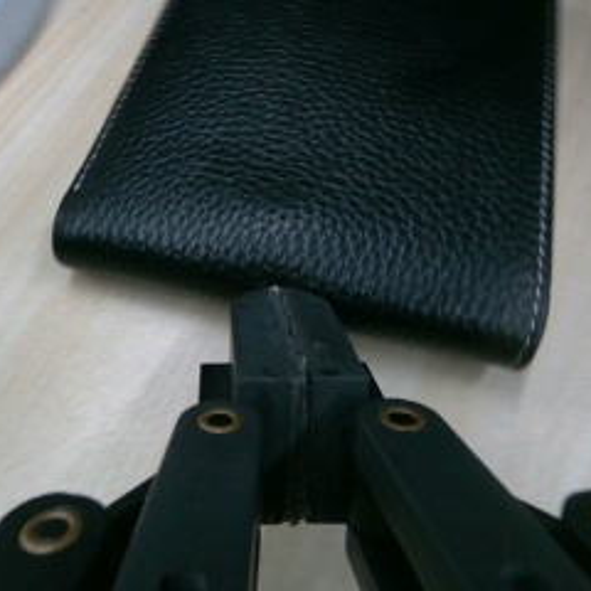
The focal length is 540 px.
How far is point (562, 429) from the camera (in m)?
0.104
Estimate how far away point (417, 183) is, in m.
0.113
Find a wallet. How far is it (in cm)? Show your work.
Pixel: (318, 161)
Edge pixels: (78, 171), (551, 184)
Span in the image = sqrt((551 - 78)**2 + (184 - 171)**2) = 473 px
Real span ~ 10.1 cm
Depth = focal length * real span / span in the image = 540 * 10.1 / 473 = 11.5 cm
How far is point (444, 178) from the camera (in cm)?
11.3
